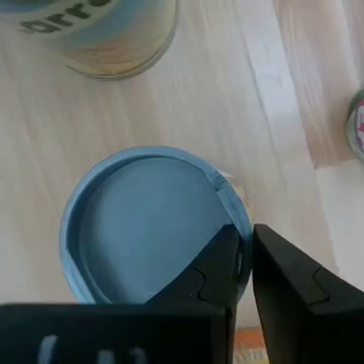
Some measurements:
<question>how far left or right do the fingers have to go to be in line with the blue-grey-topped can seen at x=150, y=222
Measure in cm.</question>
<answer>3.4 cm to the left</answer>
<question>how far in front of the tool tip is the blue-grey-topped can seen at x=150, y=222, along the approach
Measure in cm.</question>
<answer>1.2 cm</answer>
